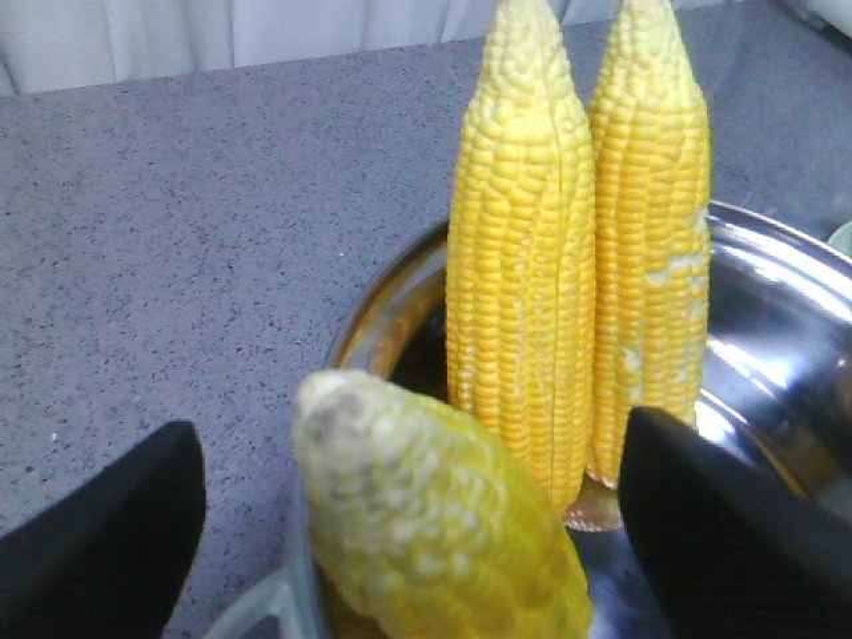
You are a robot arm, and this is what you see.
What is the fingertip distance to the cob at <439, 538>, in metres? 0.019
